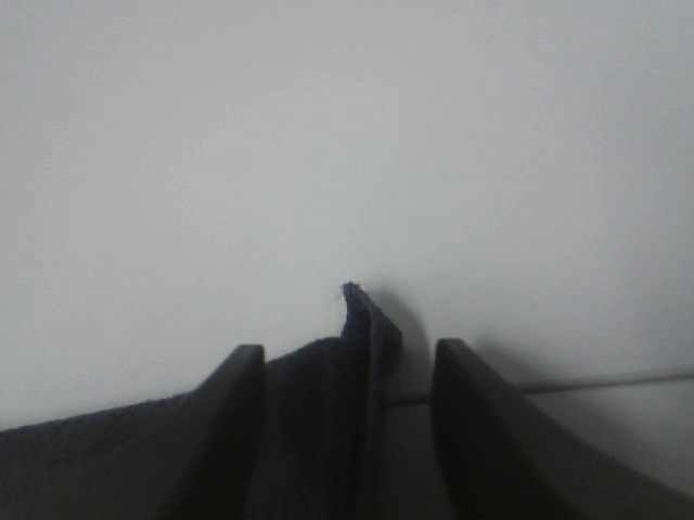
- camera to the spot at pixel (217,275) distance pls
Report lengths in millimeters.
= 181
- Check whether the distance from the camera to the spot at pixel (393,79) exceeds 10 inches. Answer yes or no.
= No
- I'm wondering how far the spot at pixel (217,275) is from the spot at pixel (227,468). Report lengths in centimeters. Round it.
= 10
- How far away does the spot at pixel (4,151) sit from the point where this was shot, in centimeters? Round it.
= 31
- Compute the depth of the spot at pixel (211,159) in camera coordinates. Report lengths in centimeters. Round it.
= 22
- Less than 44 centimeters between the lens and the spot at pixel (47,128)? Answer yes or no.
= Yes
